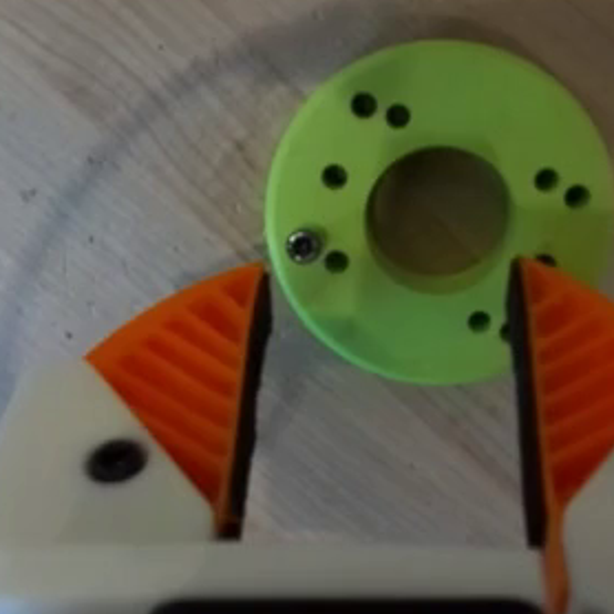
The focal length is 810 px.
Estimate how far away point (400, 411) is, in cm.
23.7
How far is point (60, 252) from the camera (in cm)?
22.8
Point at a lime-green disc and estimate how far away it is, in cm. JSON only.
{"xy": [436, 93], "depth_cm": 20.2}
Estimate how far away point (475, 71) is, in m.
0.20
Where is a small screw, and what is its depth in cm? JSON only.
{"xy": [303, 244], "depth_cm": 20.5}
